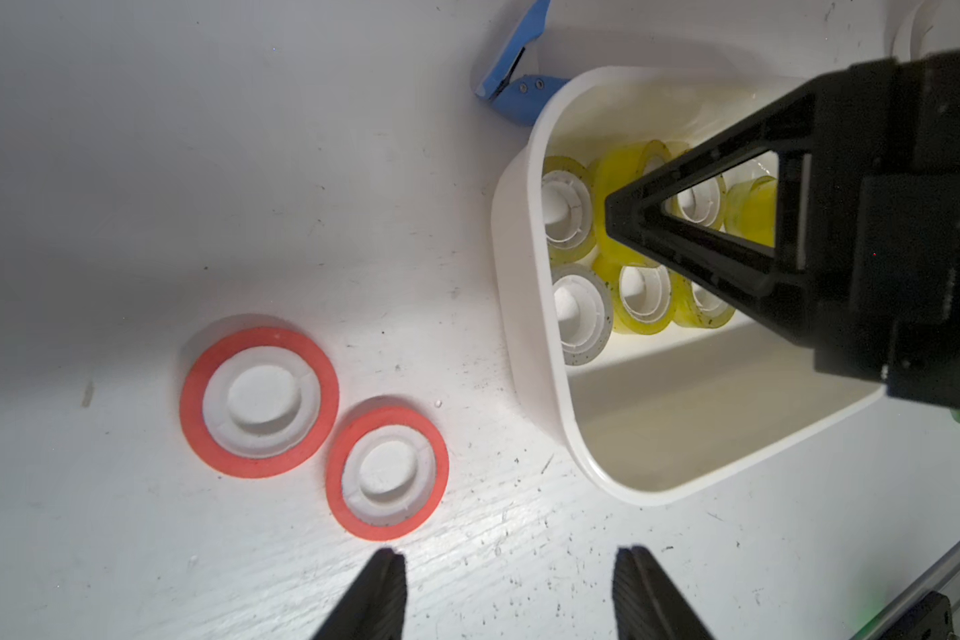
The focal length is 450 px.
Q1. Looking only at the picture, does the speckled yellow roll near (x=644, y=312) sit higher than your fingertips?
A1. Yes.

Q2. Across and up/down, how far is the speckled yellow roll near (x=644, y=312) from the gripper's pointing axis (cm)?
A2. right by 7.0, down by 2.4

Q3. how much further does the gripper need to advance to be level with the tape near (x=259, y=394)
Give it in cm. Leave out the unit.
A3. 8.2

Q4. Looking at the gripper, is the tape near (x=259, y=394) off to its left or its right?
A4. left

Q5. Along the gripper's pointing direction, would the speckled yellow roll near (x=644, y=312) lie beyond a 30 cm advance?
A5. No.

